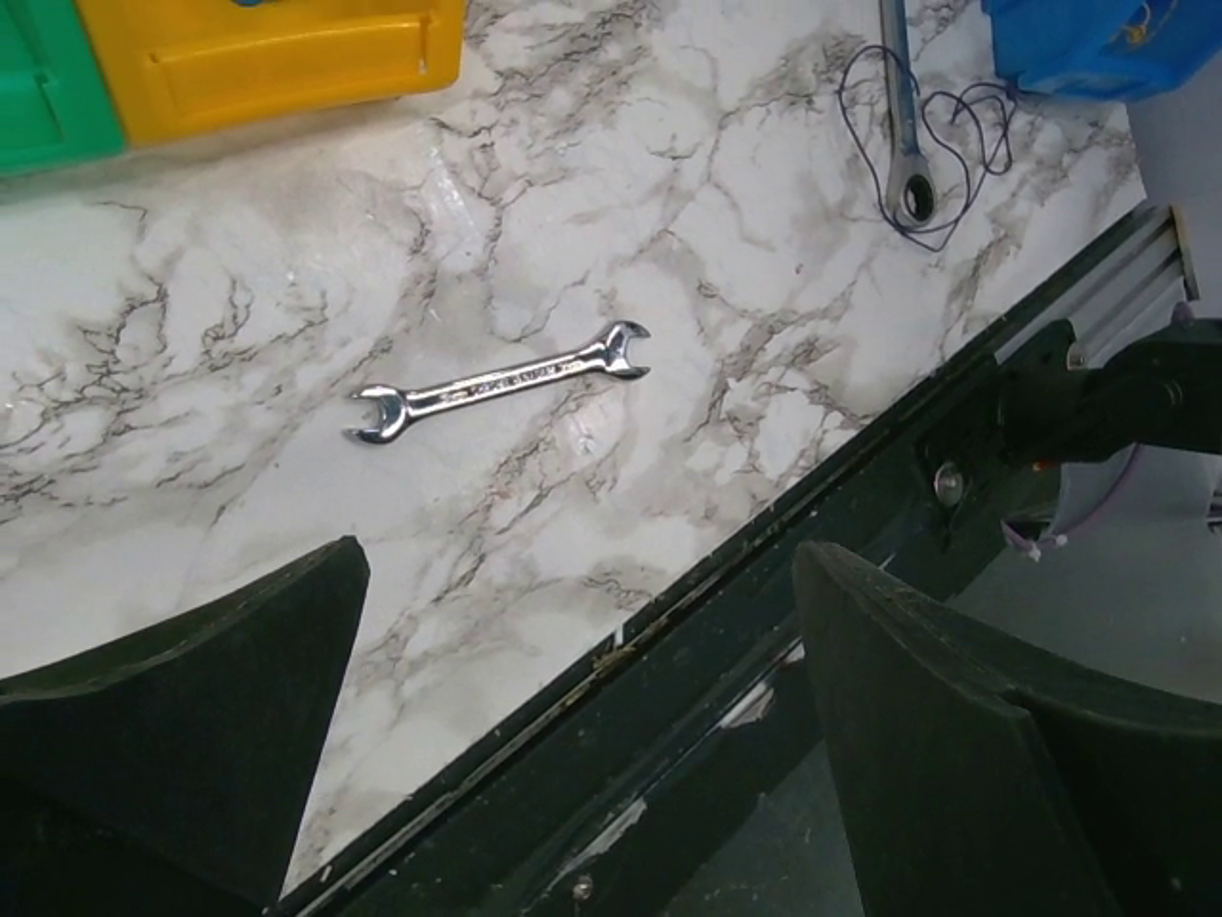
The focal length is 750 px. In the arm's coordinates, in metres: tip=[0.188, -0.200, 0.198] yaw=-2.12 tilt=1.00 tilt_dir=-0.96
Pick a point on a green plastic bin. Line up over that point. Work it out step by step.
Green plastic bin: at (58, 115)
Going straight down, the gripper lands at: (365, 516)
Offset right in the picture ≈ -0.099 m
Offset up in the picture ≈ 0.122 m
Picture right, in the arm's axes = (cos(yaw), sin(yaw)) = (cos(-2.12), sin(-2.12)) = (-0.522, -0.853)
Picture up, in the arm's axes = (-sin(yaw), cos(yaw)) = (0.853, -0.522)
Move = offset right × picture right + offset up × picture up = -0.099 × (-0.522, -0.853) + 0.122 × (0.853, -0.522) = (0.156, 0.021) m
Target = tip + move = (0.188, -0.200) + (0.156, 0.021) = (0.344, -0.179) m
Distance to move = √(0.156² + 0.021²) = 0.157 m
Already lined up (within 0.02 m)? 0.157 ≥ 0.02, so no
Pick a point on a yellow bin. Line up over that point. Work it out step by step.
Yellow bin: at (188, 65)
Going straight down, the gripper lands at: (365, 516)
Offset right in the picture ≈ -0.067 m
Offset up in the picture ≈ 0.143 m
Picture right, in the arm's axes = (cos(yaw), sin(yaw)) = (cos(-2.12), sin(-2.12)) = (-0.522, -0.853)
Picture up, in the arm's axes = (-sin(yaw), cos(yaw)) = (0.853, -0.522)
Move = offset right × picture right + offset up × picture up = -0.067 × (-0.522, -0.853) + 0.143 × (0.853, -0.522) = (0.157, -0.017) m
Target = tip + move = (0.188, -0.200) + (0.157, -0.017) = (0.345, -0.217) m
Distance to move = √(0.157² + (-0.017)²) = 0.158 m
Already lined up (within 0.02 m)? 0.158 ≥ 0.02, so no
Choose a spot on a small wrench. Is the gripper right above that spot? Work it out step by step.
Small wrench: at (604, 354)
Going straight down, the gripper lands at: (365, 516)
Offset right in the picture ≈ 0.110 m
Offset up in the picture ≈ 0.075 m
Picture right, in the arm's axes = (cos(yaw), sin(yaw)) = (cos(-2.12), sin(-2.12)) = (-0.522, -0.853)
Picture up, in the arm's axes = (-sin(yaw), cos(yaw)) = (0.853, -0.522)
Move = offset right × picture right + offset up × picture up = 0.110 × (-0.522, -0.853) + 0.075 × (0.853, -0.522) = (0.007, -0.133) m
Target = tip + move = (0.188, -0.200) + (0.007, -0.133) = (0.195, -0.333) m
Distance to move = √(0.007² + (-0.133)²) = 0.133 m
Lined up (within 0.02 m)? 0.133 ≥ 0.02, so no
